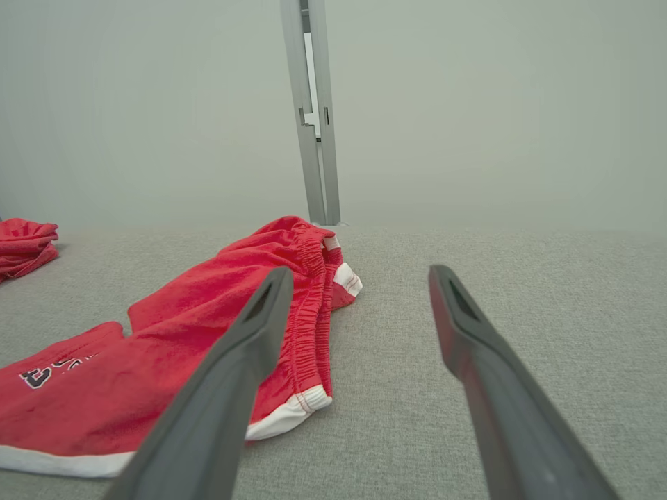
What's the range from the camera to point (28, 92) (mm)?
822
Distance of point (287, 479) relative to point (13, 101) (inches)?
43.7
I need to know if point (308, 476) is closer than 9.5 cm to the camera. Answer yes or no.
no
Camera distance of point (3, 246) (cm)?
42.6
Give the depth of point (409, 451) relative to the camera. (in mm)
206
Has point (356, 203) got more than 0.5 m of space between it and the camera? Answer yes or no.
yes
